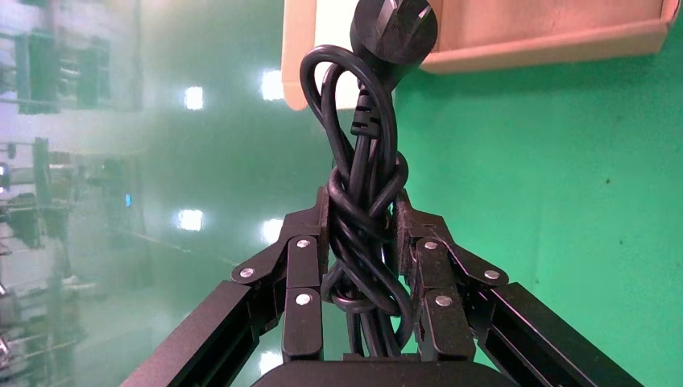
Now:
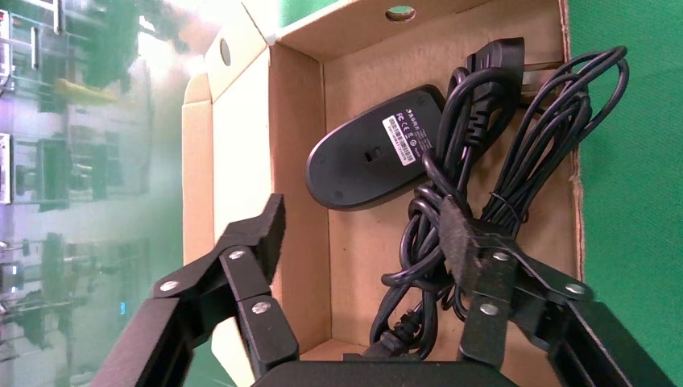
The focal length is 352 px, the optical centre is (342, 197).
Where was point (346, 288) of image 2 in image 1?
[458, 21]
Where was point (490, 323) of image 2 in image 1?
on the gripper
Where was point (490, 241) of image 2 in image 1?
on the gripper
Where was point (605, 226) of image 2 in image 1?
out of view
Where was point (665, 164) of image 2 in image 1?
out of view
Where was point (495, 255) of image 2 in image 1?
on the gripper
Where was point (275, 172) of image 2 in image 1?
out of view
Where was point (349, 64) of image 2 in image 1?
out of view
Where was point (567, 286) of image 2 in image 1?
on the gripper
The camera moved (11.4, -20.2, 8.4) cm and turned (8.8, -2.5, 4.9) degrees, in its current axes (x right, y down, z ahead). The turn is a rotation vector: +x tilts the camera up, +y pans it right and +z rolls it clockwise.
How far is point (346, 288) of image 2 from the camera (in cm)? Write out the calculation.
Same point in image 1: (458, 21)
Lens distortion: small
Without the rotation = (458, 21) rotated by (-8.8, 2.5, -4.9) degrees = (455, 73)
Parallax in y = 73 − 288 = -215 px
Pixels from centre = 73 − 197 = -124 px
Depth = (focal length × move down − pixels from centre × move ahead) ÷ parallax = (352 × (-20.2) − (-124) × 8.4) ÷ (-215) = (-7110.4 − (-1041.6)) ÷ (-215) = -6068.8 ÷ (-215) = 28.2 cm
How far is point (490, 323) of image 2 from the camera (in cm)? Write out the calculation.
Same point in image 1: it moves with the camera, so can't triangulate
Estimated depth ≈ 8.9 cm
